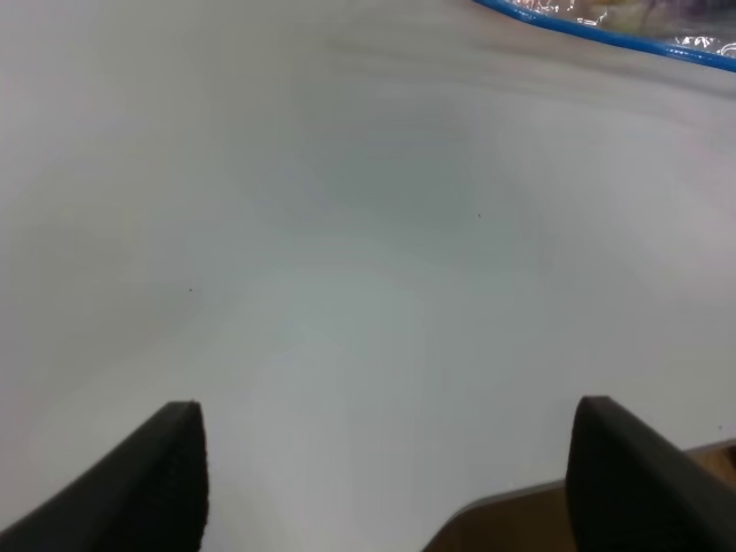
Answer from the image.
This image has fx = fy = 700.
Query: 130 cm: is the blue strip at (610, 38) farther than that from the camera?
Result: no
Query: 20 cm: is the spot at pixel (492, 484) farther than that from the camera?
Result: yes
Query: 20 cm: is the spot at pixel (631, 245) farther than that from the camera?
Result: yes
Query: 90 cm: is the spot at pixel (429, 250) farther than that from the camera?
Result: no
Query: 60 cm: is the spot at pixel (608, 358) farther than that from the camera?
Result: no
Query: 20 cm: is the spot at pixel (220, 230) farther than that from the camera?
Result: yes
